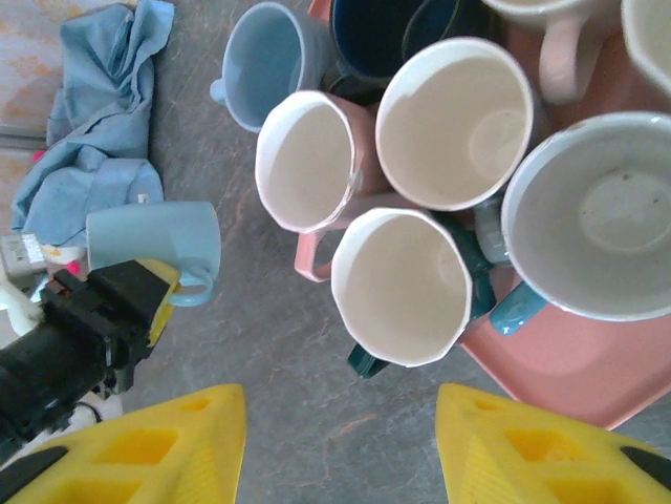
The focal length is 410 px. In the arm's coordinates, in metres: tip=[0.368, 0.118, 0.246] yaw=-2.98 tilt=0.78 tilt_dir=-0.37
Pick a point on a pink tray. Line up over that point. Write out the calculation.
Pink tray: at (566, 368)
Going straight down, the gripper lands at: (523, 301)
Offset right in the picture ≈ 0.002 m
Offset up in the picture ≈ -0.061 m
Picture right, in the arm's axes = (cos(yaw), sin(yaw)) = (cos(-2.98), sin(-2.98)) = (-0.987, -0.161)
Picture up, in the arm's axes = (-sin(yaw), cos(yaw)) = (0.161, -0.987)
Move = offset right · picture right + offset up · picture up = 0.002 · (-0.987, -0.161) + (-0.061) · (0.161, -0.987) = (-0.012, 0.060) m
Target = tip + move = (0.368, 0.118) + (-0.012, 0.060) = (0.356, 0.178) m
Length of the move = √((-0.012)² + 0.060²) = 0.061 m
Lined up to begin with (within 0.02 m)? 0.061 ≥ 0.02, so no
